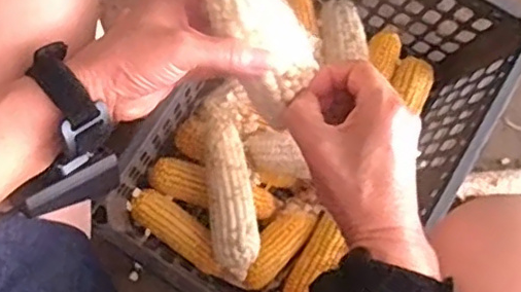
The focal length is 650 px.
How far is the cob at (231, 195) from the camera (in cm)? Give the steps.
Edge pixels: (220, 106), (242, 283)
Physical span: about 21.8 cm
Span in the image = sqrt((242 - 220)^2 + (283 - 106)^2) = 178 px
Depth = focal length * physical span / span in the image = 650 * 21.8 / 178 = 79.6 cm
